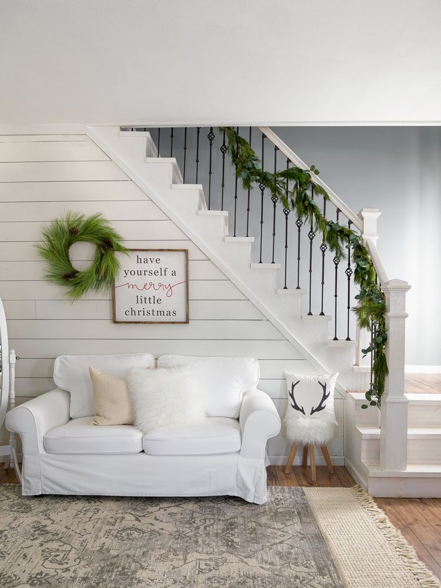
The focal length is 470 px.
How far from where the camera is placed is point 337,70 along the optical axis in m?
2.72

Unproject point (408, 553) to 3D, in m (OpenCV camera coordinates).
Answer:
(0.93, 1.28, 2.32)

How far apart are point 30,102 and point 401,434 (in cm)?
333

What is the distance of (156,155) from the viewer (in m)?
4.11

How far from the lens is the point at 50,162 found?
371cm

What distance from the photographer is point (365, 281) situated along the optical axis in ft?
11.3

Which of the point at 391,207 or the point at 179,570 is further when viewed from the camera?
the point at 391,207

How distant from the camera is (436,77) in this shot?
109 inches

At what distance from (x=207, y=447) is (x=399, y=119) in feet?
8.87

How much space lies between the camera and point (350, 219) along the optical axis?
3.65 meters

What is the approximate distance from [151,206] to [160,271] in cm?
53

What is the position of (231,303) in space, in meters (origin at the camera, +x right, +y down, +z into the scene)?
(0.09, 0.07, 3.71)

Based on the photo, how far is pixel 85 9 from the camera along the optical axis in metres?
2.15

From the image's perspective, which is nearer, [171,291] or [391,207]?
[171,291]

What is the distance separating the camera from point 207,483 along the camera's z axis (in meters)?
2.91

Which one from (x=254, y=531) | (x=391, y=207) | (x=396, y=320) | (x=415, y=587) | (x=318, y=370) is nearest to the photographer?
(x=415, y=587)

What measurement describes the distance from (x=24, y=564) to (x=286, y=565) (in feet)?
4.06

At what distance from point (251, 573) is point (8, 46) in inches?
115

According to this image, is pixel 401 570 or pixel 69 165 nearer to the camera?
pixel 401 570

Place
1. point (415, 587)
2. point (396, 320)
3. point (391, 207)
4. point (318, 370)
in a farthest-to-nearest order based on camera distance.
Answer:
point (391, 207)
point (318, 370)
point (396, 320)
point (415, 587)

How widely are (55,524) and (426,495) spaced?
2.26 meters

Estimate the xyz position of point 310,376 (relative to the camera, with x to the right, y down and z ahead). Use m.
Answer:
(0.67, 0.62, 3.50)

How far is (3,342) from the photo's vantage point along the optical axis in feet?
10.9
